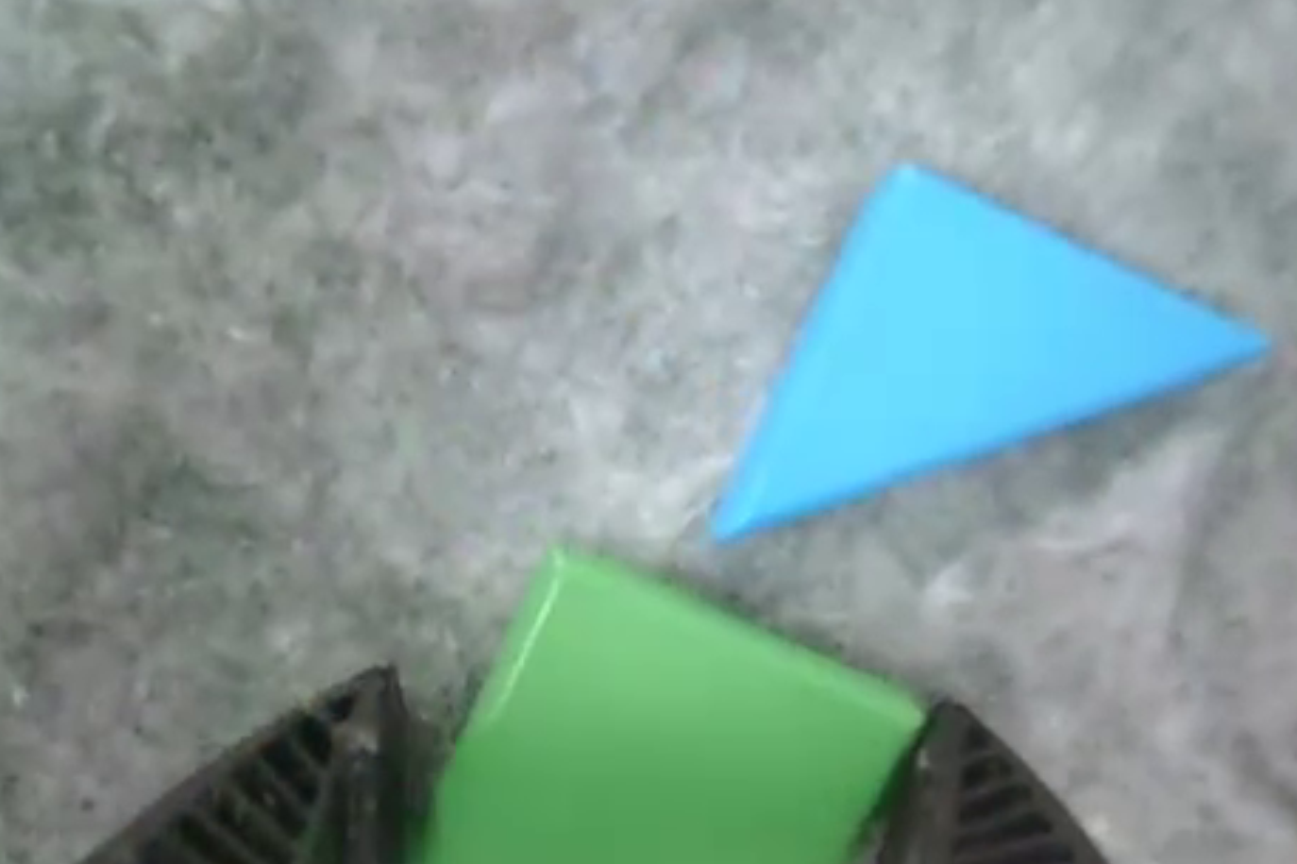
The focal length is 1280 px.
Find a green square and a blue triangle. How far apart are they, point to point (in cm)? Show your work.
Green square: pixel (666, 791), depth ≈ 11.8 cm
Blue triangle: pixel (964, 344), depth ≈ 11.2 cm
Difference in the image plane ≈ 4.7 cm
Depth difference = 11.8 − 11.2 = 0.6 cm
Total distance = √(difference in the image plane² + depth difference²) = √(4.7² + 0.6²) = 4.7 cm
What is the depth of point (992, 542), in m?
0.119
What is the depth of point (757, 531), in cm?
11.9
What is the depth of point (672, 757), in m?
0.117
